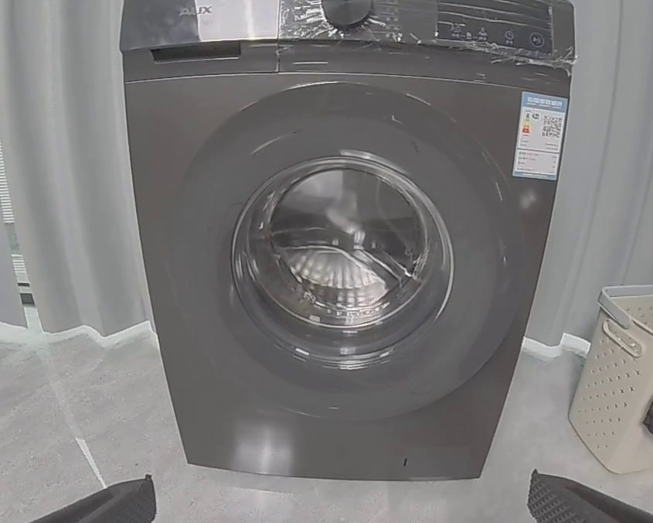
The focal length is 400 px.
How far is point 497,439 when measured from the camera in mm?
822

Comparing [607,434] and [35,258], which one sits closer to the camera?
[607,434]

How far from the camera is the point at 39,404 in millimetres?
872

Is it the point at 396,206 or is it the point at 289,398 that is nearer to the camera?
the point at 396,206

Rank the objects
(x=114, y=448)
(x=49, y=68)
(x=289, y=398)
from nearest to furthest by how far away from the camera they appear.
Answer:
(x=289, y=398) < (x=114, y=448) < (x=49, y=68)

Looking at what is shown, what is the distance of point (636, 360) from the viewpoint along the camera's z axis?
0.63 m

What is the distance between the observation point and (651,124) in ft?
2.92

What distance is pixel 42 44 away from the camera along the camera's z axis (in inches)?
35.04

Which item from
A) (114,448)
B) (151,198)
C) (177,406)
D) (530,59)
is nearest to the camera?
(530,59)

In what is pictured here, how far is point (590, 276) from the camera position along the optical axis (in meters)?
1.10

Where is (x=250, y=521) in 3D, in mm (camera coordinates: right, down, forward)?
(-138, 465, 635)

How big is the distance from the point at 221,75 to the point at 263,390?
1.466 feet

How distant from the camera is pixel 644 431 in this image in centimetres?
61.8

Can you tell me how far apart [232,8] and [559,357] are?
123.7 cm

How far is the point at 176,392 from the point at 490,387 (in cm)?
53.3

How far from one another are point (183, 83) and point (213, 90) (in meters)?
0.04

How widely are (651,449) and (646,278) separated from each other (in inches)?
26.18

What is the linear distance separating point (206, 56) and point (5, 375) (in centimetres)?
110.6

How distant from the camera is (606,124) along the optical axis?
0.90m

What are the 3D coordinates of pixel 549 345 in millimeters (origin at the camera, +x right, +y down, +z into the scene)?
(696, 258, 1140)

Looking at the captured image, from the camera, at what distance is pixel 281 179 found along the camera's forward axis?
498 millimetres

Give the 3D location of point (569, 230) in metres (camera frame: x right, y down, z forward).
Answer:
(0.686, -0.092, 1.029)

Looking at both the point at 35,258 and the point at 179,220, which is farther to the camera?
the point at 35,258
